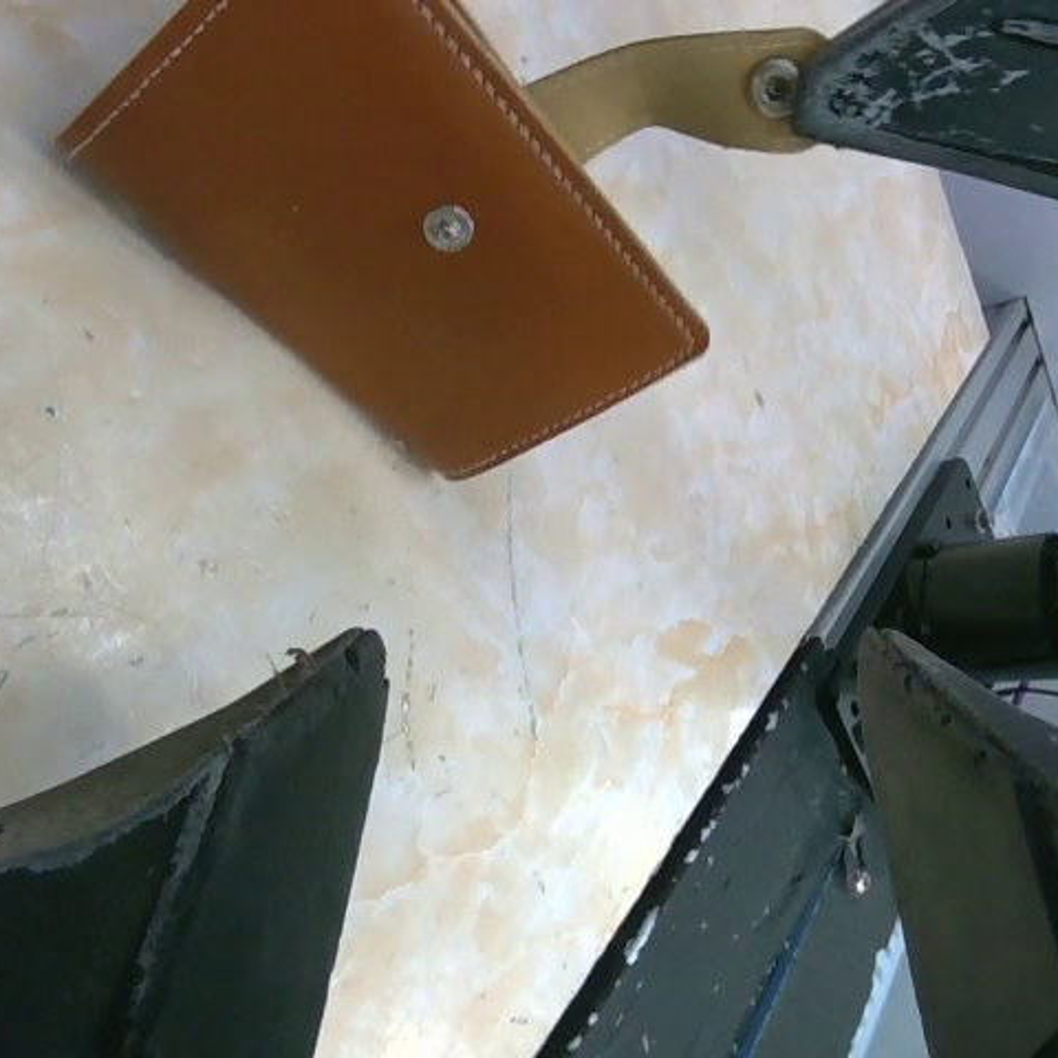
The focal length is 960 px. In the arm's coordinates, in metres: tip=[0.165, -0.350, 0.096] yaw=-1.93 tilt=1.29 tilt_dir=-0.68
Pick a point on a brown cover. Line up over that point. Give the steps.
Brown cover: pixel (309, 120)
Going straight down, the gripper lands at: (322, 693)
Error right in the image ≈ -0.043 m
Error up in the image ≈ 0.094 m
Image right, in the arm's axes = (cos(yaw), sin(yaw)) = (cos(-1.93), sin(-1.93)) = (-0.352, -0.936)
Image up, in the arm's axes = (-sin(yaw), cos(yaw)) = (0.936, -0.352)
Move = error right × image right + error up × image up = -0.043 × (-0.352, -0.936) + 0.094 × (0.936, -0.352) = (0.103, 0.007) m
Goal = tip + move = (0.165, -0.350) + (0.103, 0.007) = (0.268, -0.343) m
Length of the move = √(0.103² + 0.007²) = 0.103 m
Lined up before moving (within 0.02 m)? 0.103 ≥ 0.02, so no
